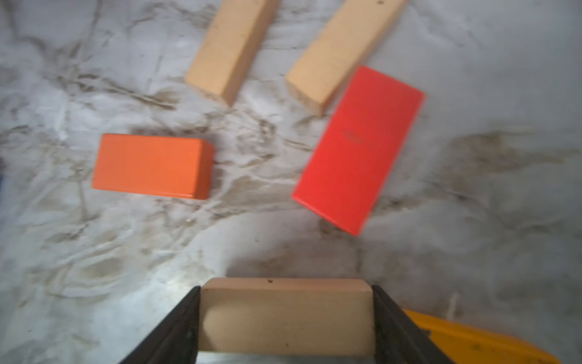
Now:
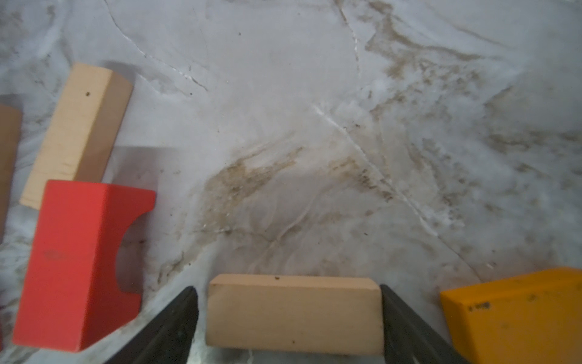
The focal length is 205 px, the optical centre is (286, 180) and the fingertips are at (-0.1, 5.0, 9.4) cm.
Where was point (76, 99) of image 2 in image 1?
[367, 2]
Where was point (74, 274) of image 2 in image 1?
[368, 164]
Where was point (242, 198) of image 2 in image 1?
[488, 171]
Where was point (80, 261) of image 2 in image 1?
[377, 154]
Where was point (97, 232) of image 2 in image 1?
[400, 135]
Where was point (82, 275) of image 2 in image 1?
[376, 168]
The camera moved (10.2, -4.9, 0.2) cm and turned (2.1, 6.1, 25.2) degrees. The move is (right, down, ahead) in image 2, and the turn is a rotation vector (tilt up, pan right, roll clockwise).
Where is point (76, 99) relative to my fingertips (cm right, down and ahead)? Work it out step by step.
In image 1: (367, 2)
Lens distortion: small
Without the rotation = (367, 2) rotated by (-2.1, -6.1, -25.2) degrees = (264, 5)
Disparity in x = 264 − 76 = 188 px
Pixels from centre = 264 − 286 = -22 px
Depth = (focal length × move right − pixels from centre × move ahead) ÷ disparity = (205 × 10.2 − (-22) × 0.2) ÷ 188 = (2091 − (-4.4)) ÷ 188 = 2095.4 ÷ 188 = 11.1 cm
Right of the camera ≈ -11.4 cm
Down from the camera ≈ -4.1 cm
From the fingertips = (right, down, depth) − fingertips = (-11.4, -4.1, 11.1) − (-0.1, 5.0, 9.4) = (-11.3, -9.1, 1.7) cm
Is that point where the fingertips would close? no
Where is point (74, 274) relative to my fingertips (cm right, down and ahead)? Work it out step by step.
In image 1: (368, 164)
Lens distortion: small
Without the rotation = (368, 164) rotated by (-2.1, -6.1, -25.2) degrees = (332, 144)
Disparity in x = 332 − 74 = 258 px
Pixels from centre = 332 − 286 = 46 px
Depth = (focal length × move right − pixels from centre × move ahead) ÷ disparity = (205 × 10.2 − 46 × 0.2) ÷ 258 = (2091 − 9.2) ÷ 258 = 2081.8 ÷ 258 = 8.1 cm
Right of the camera ≈ -8.4 cm
Down from the camera ≈ 3.5 cm
From the fingertips = (right, down, depth) − fingertips = (-8.4, 3.5, 8.1) − (-0.1, 5.0, 9.4) = (-8.3, -1.5, -1.3) cm
Is that point where the fingertips would close? no
